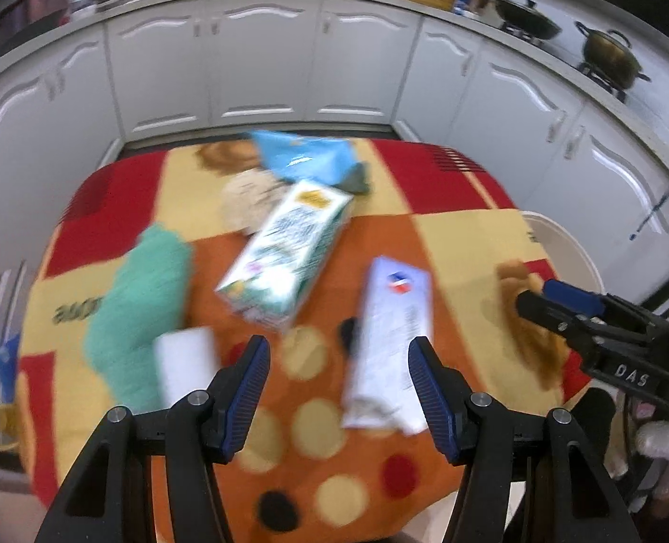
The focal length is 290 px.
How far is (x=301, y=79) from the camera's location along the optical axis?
1.11m

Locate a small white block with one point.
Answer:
(183,366)

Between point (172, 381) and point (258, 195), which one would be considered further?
point (258, 195)

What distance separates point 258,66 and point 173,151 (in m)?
1.02

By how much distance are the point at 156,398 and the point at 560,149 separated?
909mm

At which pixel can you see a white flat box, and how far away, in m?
[393,338], 0.186 m

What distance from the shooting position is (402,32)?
976 mm

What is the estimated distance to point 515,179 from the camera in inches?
29.09

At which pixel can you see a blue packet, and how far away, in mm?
[304, 160], 242 mm

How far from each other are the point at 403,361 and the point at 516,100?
89.9 cm

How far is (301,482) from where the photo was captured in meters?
0.14

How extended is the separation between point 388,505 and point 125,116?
1.56m

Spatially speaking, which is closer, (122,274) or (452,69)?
(122,274)

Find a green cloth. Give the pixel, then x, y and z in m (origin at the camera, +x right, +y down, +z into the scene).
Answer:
(138, 304), at (-0.118, 0.020, 0.147)

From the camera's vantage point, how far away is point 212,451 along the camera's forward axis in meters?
0.06

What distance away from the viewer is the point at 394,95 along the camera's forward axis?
4.158 feet

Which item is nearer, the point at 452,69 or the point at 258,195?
the point at 258,195

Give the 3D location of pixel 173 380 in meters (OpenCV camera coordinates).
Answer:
(-0.083, 0.056, 0.127)

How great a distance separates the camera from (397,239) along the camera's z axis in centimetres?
26.8

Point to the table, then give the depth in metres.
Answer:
(461, 200), 0.324 metres

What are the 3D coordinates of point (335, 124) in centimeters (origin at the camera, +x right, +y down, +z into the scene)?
(0.2, -75.0, 136.4)

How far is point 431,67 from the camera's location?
0.98m

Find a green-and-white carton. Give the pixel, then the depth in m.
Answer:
[290,257], 0.192 m
